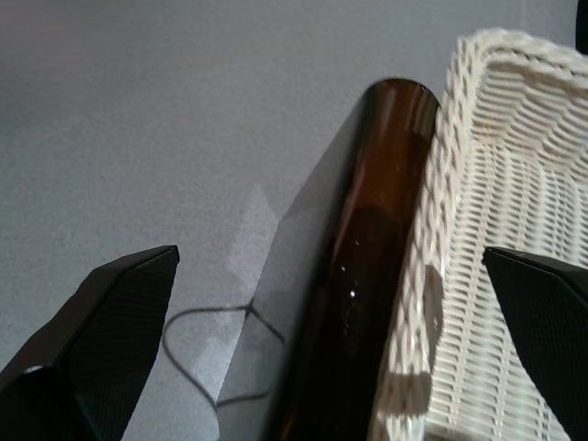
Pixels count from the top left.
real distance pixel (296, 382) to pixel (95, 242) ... 0.490 m
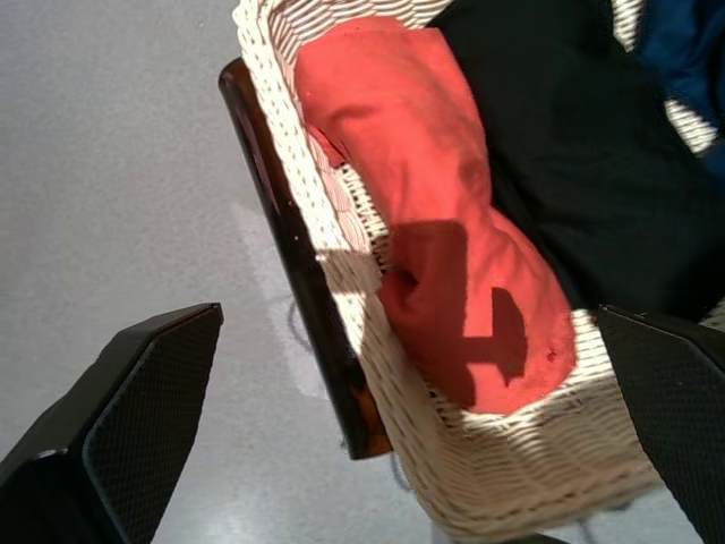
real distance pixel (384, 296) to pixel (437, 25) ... 0.174 m
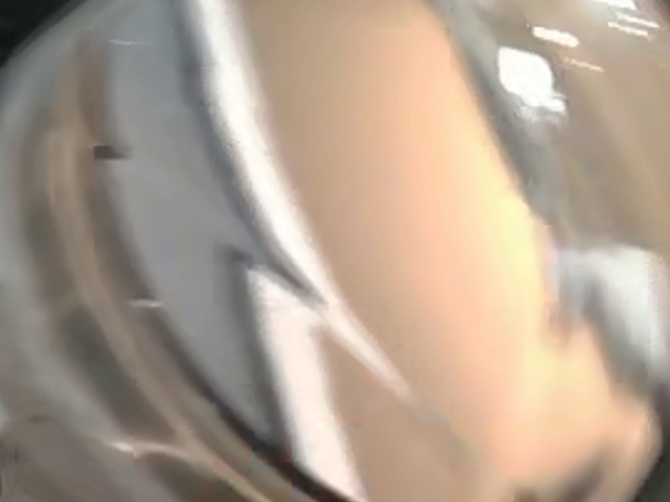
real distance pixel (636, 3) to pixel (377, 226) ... 0.098 m
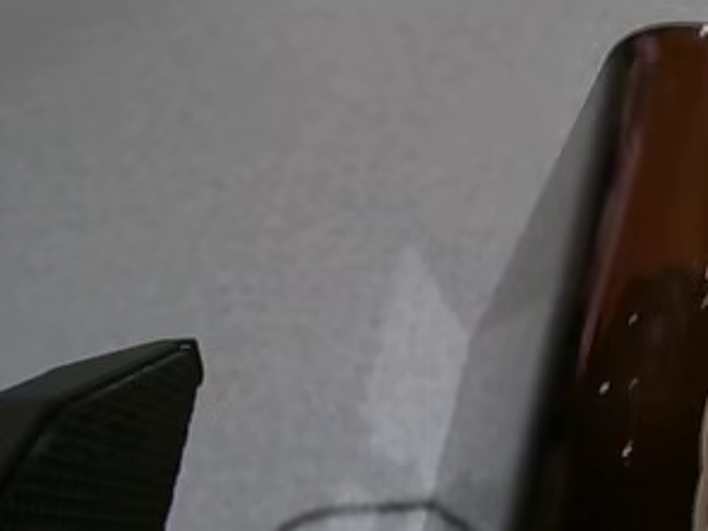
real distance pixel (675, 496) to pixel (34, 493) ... 0.151 m
